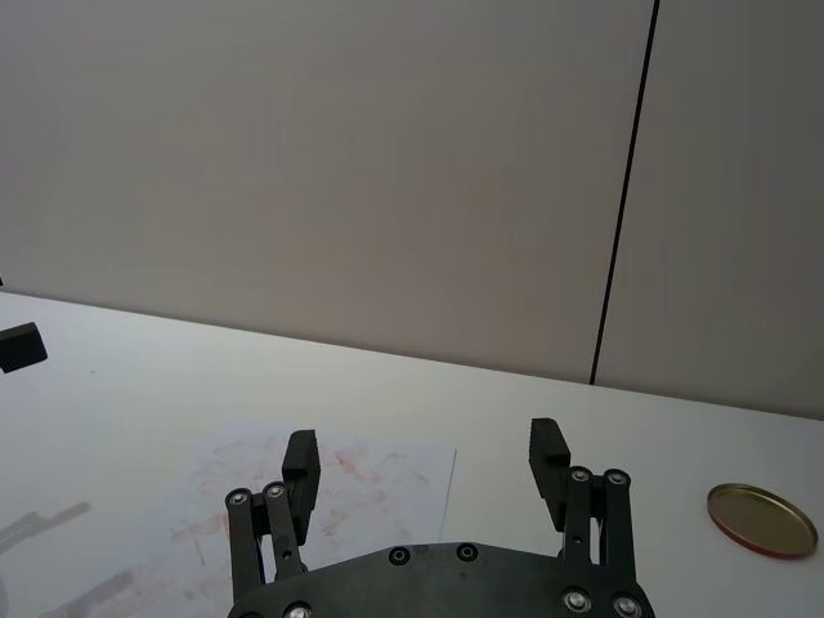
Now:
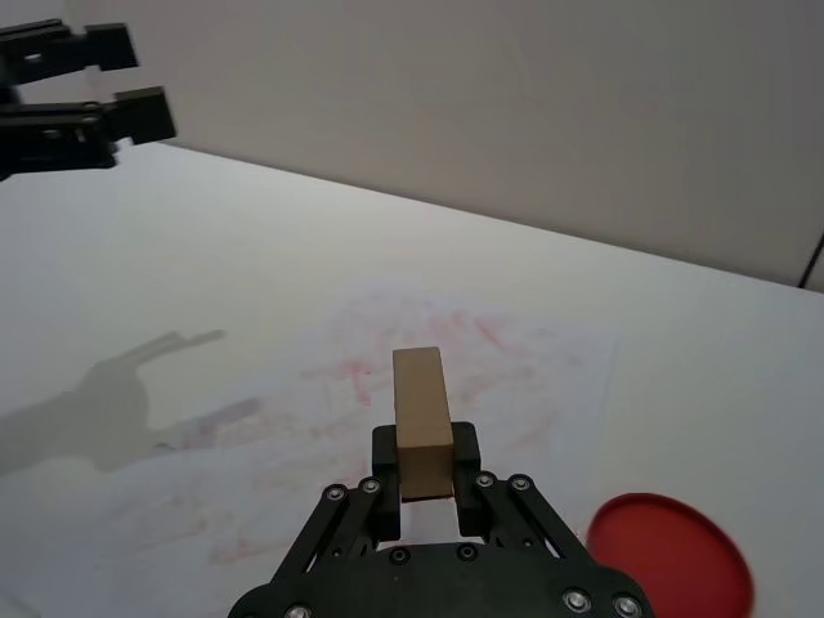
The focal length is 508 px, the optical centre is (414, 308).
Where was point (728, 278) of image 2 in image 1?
[538, 382]
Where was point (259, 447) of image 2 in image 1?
out of view
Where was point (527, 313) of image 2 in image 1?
[378, 439]
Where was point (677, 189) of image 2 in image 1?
[491, 314]
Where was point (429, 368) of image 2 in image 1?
hidden
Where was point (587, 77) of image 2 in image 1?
[409, 231]
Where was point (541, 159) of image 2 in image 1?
[381, 294]
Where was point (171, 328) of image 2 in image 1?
[29, 509]
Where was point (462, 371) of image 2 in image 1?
[325, 505]
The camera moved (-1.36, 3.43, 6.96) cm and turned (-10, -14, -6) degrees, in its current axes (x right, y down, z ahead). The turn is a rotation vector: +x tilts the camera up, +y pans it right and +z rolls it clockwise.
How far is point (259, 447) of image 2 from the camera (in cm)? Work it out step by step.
Same point in image 1: out of view, so can't triangulate
Depth ~ 26.6 cm
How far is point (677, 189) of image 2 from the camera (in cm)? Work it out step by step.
Same point in image 1: (491, 314)
Lens distortion: small
Corrected for the turn = (491, 314) rotated by (10, 14, 6) degrees = (631, 237)
Shift in y = 237 - 189 = 48 px
Pixels from centre = 237 - 308 = -71 px
Depth = (focal length * move down - pixels from centre * move ahead) / shift = (508 * 3.43 - (-71) * 6.96) / 48 = (1742.44 - (-494.16)) / 48 = 2236.6 / 48 = 46.6 cm
